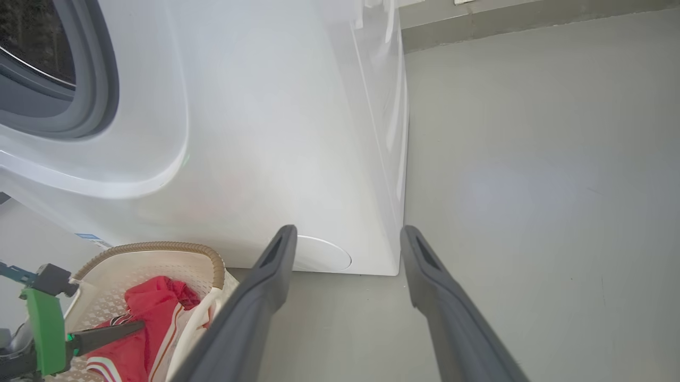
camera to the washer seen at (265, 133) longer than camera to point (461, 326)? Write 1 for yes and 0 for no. 1
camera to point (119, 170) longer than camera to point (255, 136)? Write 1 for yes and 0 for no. 1
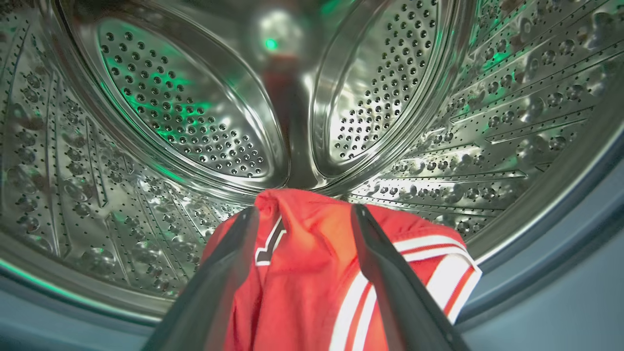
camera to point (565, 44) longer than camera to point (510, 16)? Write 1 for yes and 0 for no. 0
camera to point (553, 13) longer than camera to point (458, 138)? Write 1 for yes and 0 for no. 0
